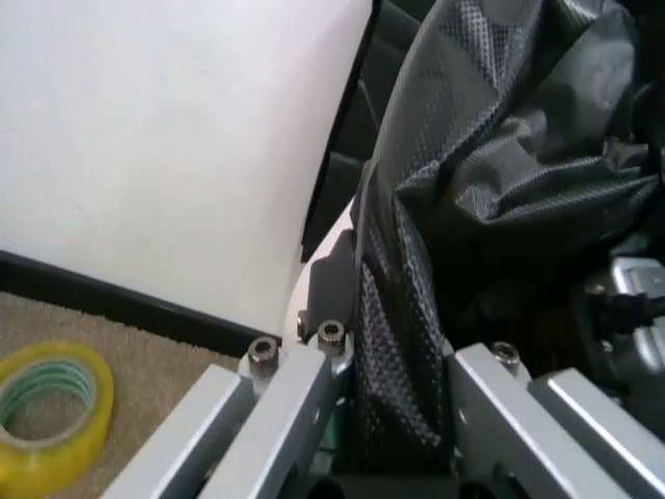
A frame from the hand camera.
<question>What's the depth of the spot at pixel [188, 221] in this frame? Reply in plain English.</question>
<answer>Depth: 43.8 cm.</answer>
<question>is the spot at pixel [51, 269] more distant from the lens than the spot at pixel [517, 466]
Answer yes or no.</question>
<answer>Yes</answer>
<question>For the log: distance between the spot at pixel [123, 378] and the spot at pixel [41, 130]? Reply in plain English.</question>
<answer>24.6 cm or so.</answer>
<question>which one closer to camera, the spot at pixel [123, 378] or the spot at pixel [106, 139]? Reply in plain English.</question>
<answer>The nearer one is the spot at pixel [106, 139].</answer>
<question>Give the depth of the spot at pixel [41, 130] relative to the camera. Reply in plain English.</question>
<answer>Depth: 37.1 cm.</answer>
